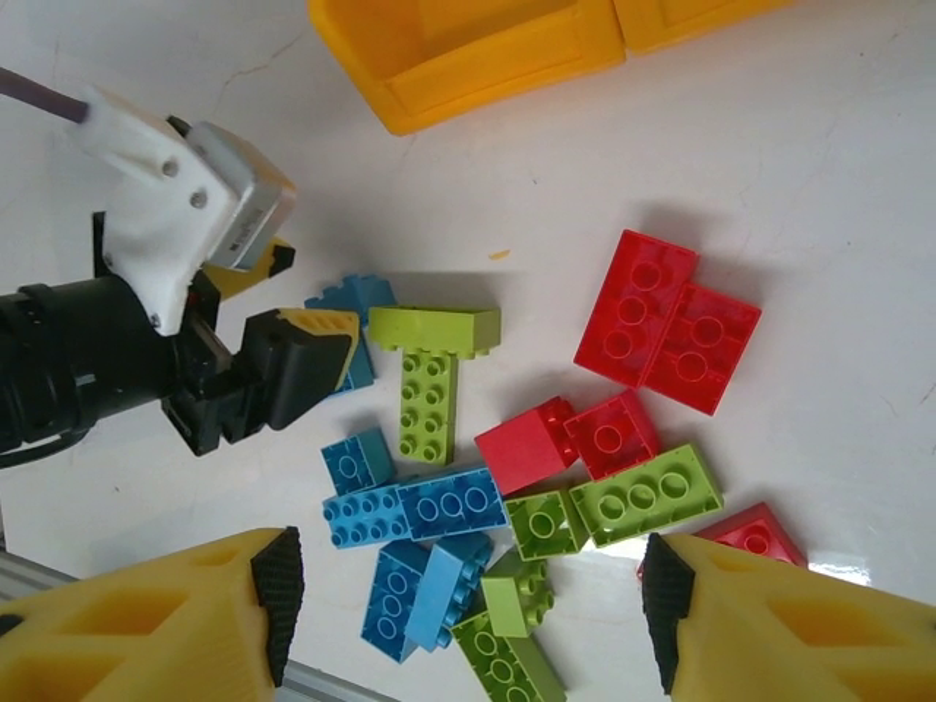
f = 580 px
Report the distance the green brick at pixel [667, 490] lies ahead of the fingertips along the gripper's heading. (Unit: m)
0.139m.
How far is the red lego at pixel [528, 449] from where the fingertips are? (Unit: m)
0.180m.
Determine the left-right offset of the green brick at pixel [667, 490] from the fingertips. (Unit: m)
Right 0.090m.
my fingertips and the blue brick at pixel [459, 556], less than 0.1m apart?
No.
